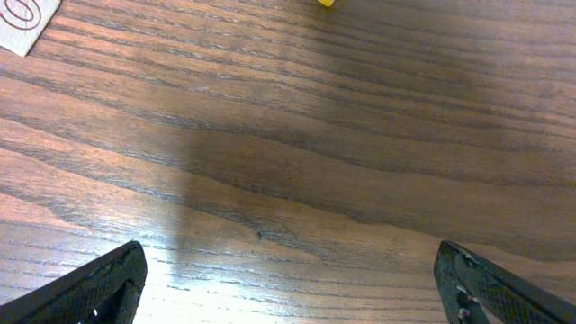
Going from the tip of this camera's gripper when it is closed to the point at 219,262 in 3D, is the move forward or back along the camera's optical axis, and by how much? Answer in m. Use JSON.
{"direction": "forward", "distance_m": 0.034}

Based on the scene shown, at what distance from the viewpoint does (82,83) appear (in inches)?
5.01

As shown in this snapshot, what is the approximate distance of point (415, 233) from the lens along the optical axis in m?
0.140

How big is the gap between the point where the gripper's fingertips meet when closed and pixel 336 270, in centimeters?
4.9

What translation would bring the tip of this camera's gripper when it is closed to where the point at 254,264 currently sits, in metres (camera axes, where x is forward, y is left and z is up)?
(0.036, 0.014, -0.011)

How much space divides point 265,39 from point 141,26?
0.057 metres

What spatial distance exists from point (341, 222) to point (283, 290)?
0.040 meters

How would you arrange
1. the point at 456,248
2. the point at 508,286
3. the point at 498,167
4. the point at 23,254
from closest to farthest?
the point at 508,286
the point at 456,248
the point at 23,254
the point at 498,167

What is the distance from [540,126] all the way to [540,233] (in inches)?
2.19

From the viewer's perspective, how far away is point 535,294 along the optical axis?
0.062 metres

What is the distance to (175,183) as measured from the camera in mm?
129

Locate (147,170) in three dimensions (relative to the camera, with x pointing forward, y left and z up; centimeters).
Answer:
(12.8, 6.1, -0.4)

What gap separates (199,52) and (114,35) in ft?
0.125

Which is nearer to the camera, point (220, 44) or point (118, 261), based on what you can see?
point (118, 261)

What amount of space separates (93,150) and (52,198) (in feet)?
0.084

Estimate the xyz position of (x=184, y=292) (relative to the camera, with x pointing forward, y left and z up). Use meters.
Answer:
(0.126, 0.044, -0.057)

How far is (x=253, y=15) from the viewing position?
5.47 inches

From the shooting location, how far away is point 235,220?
0.131m

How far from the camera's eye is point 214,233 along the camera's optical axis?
12.9 cm

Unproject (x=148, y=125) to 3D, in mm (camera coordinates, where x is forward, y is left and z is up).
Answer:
(129, 61, 16)

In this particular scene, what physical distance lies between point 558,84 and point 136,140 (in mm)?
217

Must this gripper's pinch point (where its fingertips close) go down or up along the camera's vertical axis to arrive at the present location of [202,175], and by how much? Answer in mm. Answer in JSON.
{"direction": "up", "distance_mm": 28}

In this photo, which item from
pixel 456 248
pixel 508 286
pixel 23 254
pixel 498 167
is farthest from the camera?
pixel 498 167

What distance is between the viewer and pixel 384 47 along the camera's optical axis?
0.477ft

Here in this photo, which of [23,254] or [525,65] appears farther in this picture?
[525,65]

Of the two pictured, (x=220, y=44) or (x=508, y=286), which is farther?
(x=220, y=44)

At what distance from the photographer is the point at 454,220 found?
143 mm
